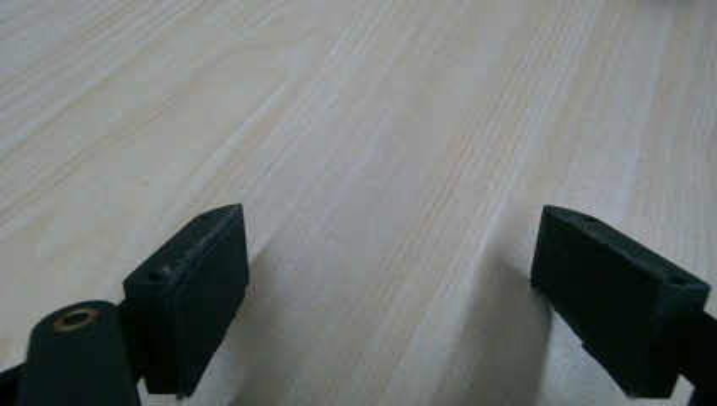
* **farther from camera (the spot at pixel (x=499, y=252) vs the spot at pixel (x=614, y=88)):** the spot at pixel (x=614, y=88)
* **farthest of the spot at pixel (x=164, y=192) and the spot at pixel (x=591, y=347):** the spot at pixel (x=164, y=192)
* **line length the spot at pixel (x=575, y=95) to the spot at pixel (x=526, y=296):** 83 mm
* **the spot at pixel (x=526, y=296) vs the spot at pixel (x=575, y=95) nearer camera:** the spot at pixel (x=526, y=296)
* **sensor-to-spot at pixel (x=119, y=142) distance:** 125 mm
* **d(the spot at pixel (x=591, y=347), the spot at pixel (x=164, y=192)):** 121 mm
